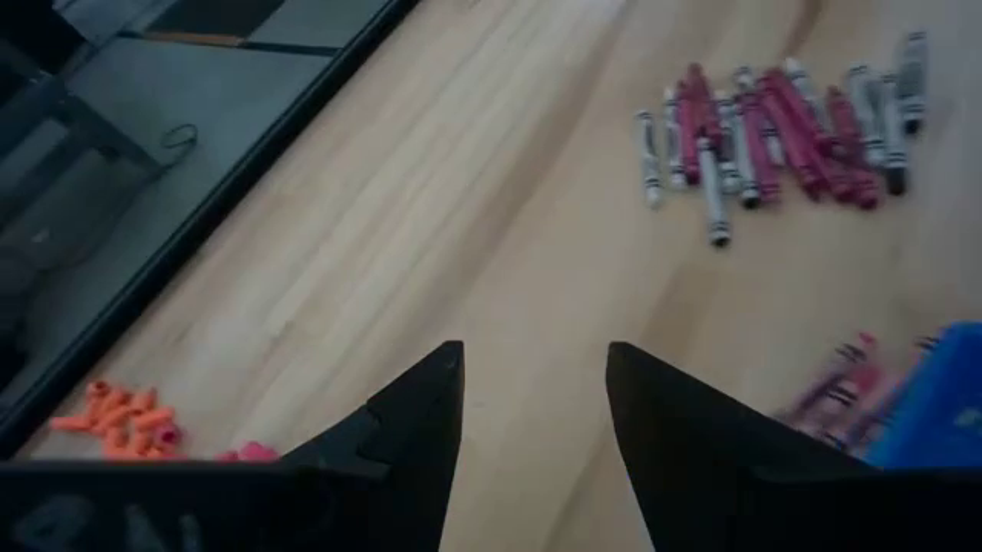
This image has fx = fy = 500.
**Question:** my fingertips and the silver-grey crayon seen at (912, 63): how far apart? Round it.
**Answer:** 0.32 m

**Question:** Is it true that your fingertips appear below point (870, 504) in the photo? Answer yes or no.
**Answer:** no

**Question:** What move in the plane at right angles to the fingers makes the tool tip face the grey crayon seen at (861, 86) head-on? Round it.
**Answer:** 0.20 m right, then 0.06 m up

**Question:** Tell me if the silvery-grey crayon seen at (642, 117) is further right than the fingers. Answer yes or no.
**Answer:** yes

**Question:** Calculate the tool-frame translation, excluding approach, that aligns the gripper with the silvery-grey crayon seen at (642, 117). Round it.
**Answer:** 0.09 m right, then 0.04 m up

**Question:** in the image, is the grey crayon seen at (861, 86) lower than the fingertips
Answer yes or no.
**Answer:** no

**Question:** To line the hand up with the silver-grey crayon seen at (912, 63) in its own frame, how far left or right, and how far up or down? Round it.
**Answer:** 0.23 m right, then 0.08 m up

